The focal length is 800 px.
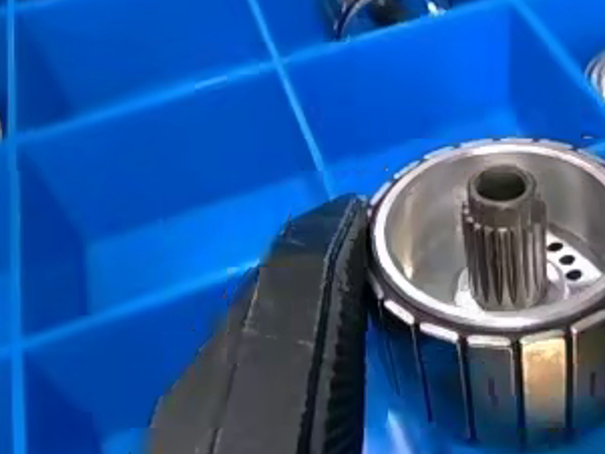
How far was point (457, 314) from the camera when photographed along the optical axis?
0.264 ft

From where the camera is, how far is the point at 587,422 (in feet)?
0.292

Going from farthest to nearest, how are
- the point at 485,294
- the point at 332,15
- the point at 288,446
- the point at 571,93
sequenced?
1. the point at 332,15
2. the point at 571,93
3. the point at 485,294
4. the point at 288,446

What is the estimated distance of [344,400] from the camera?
71mm

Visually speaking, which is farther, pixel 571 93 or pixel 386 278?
pixel 571 93

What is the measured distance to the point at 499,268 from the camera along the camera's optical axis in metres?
0.084

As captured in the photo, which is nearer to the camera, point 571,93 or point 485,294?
point 485,294

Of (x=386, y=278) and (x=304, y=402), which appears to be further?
(x=386, y=278)

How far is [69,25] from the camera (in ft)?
0.631

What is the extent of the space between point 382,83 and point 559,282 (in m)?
0.096

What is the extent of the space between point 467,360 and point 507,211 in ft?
0.052

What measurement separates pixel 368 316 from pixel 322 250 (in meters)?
0.011

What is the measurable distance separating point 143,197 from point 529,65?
90mm

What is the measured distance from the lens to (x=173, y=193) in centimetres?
17.8

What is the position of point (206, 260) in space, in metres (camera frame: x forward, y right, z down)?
(0.175, -0.020, 0.007)

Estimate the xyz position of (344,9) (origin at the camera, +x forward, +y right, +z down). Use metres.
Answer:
(0.185, 0.010, -0.052)

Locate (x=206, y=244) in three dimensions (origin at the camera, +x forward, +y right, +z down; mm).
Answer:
(177, -20, 4)

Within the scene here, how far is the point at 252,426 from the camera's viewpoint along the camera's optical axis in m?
0.064

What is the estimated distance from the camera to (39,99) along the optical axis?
0.620 ft

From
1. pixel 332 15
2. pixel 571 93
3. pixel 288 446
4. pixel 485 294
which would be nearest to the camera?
pixel 288 446

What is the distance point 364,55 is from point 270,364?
11.2 centimetres

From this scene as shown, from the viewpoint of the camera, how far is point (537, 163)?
0.311 ft

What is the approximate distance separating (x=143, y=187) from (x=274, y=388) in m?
0.116
